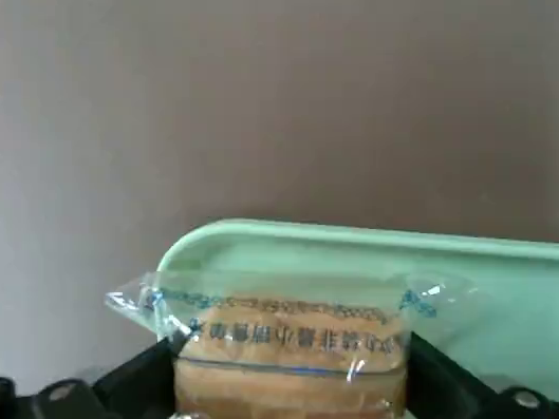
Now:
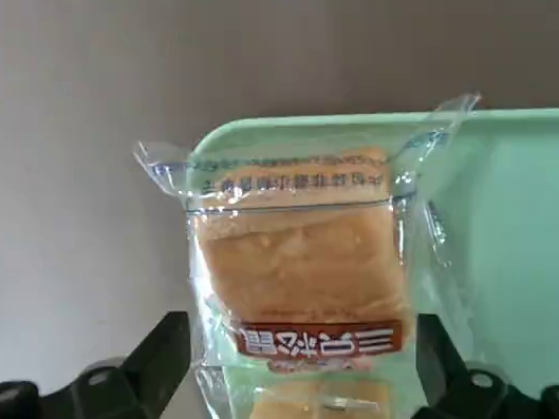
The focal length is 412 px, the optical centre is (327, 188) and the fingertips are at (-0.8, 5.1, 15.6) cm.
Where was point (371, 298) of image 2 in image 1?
out of view
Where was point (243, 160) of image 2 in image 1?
[239, 298]
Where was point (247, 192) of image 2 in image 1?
[242, 343]
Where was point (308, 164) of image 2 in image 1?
[315, 312]
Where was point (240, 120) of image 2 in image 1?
[227, 223]
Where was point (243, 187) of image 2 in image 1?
[237, 335]
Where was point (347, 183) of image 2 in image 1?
[359, 346]
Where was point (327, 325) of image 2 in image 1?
out of view
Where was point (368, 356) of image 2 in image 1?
out of view
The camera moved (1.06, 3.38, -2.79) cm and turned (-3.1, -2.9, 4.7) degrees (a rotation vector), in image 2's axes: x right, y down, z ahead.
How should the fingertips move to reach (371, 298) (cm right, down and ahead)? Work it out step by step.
Same point in image 1: out of view, so can't triangulate
Depth by eye ~ 14.6 cm
Right of the camera = (x - centre x) * depth / focal length = (371 - 327) * 14.6 / 412 = 1.6 cm
Down from the camera = (y - centre y) * depth / focal length = (298 - 188) * 14.6 / 412 = 3.9 cm
From the fingertips = (right, down, depth) - fingertips = (1.6, 3.9, 14.6) - (-0.8, 5.1, 15.6) = (2.4, -1.2, -1.0) cm
Between the fingers? maybe
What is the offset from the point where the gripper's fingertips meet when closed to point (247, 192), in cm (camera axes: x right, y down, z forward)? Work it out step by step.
Same point in image 1: (242, 343)
Lens distortion: small
With the camera's turn undone = (242, 343) rotated by (3.1, 2.9, -4.7) degrees = (277, 322)
Shift in y = 322 - 192 = 130 px
Pixels from centre = 322 - 188 = 134 px
Depth = (focal length * move down - pixels from centre * move ahead) / shift = (412 * 3.38 - 134 * (-2.79)) / 130 = (1392.56 - (-373.86)) / 130 = 1766.42 / 130 = 13.6 cm
Right of the camera = (x - centre x) * depth / focal length = (247 - 327) * 13.6 / 412 = -2.6 cm
Down from the camera = (y - centre y) * depth / focal length = (192 - 188) * 13.6 / 412 = 0.1 cm
From the fingertips = (right, down, depth) - fingertips = (-2.6, 0.1, 13.6) - (-0.8, 5.1, 15.6) = (-1.8, -5.0, -2.0) cm
Between the fingers? no
